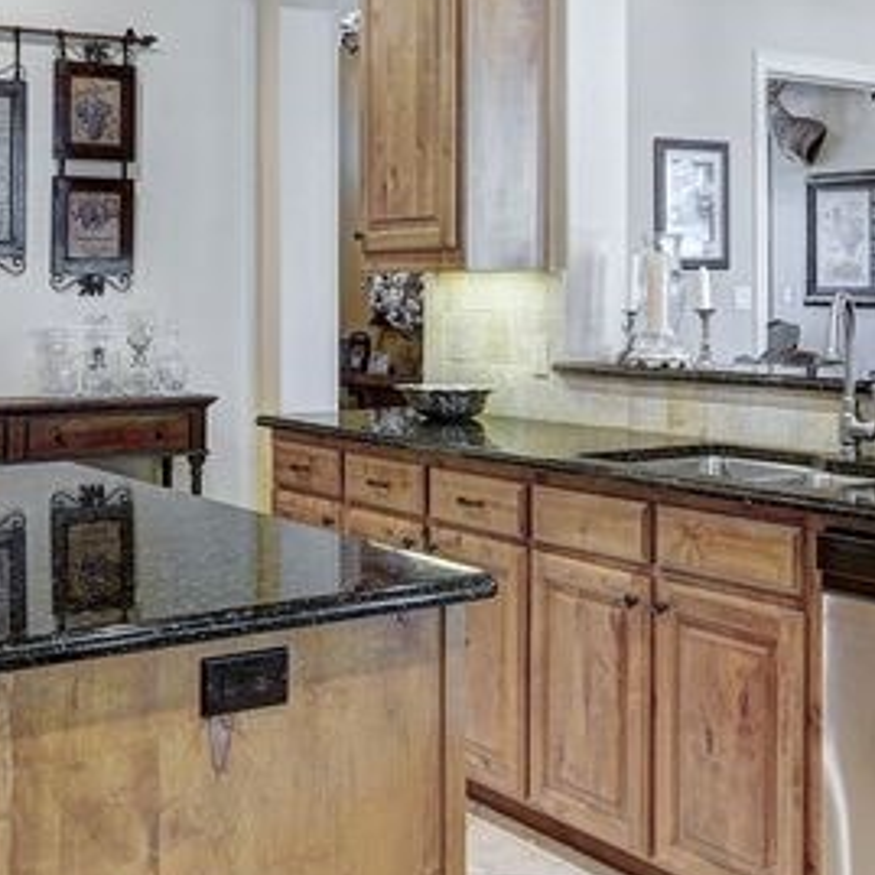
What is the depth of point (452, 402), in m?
4.418
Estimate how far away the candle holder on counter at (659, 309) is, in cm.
430.5
